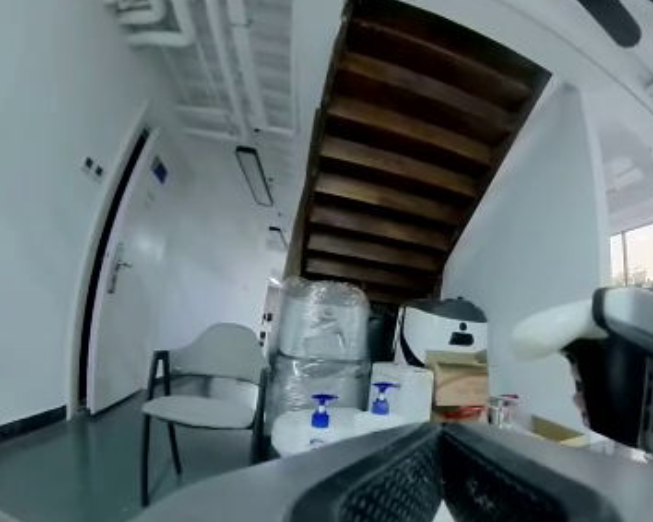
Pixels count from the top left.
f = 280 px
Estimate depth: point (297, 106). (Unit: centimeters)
About 209.9 cm.
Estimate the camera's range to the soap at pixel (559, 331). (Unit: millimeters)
About 113 mm.
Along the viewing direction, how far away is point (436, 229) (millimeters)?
About 2276 mm.
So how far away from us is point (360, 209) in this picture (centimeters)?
About 227.9 cm.
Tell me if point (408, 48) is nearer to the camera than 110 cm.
No.
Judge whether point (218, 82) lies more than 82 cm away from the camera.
Yes.
